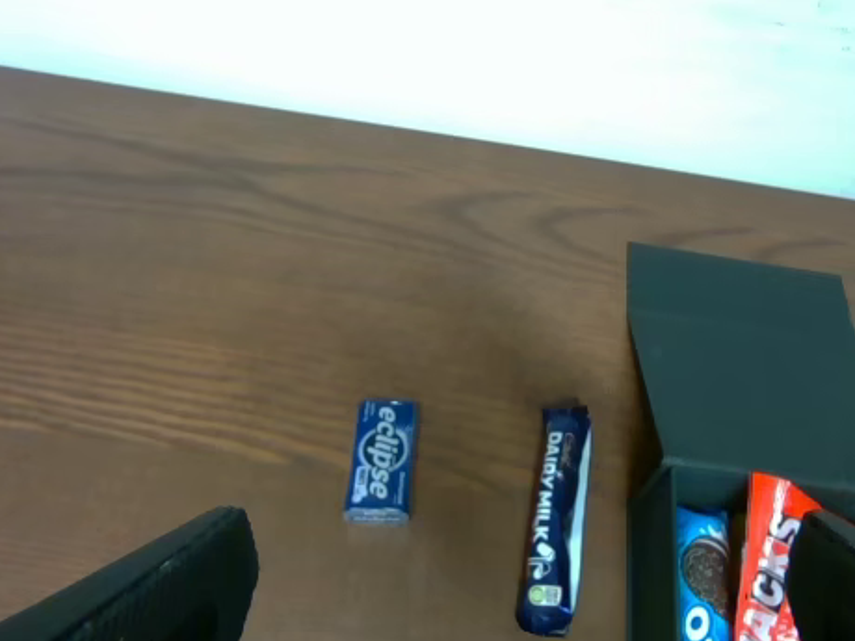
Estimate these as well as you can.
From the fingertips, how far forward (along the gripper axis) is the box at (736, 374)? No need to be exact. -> 12 inches
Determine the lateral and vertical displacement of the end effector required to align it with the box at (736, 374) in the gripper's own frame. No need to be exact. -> Right: 6 inches, then down: 6 inches
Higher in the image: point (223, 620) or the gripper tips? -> The gripper tips
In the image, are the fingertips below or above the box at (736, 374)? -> Below
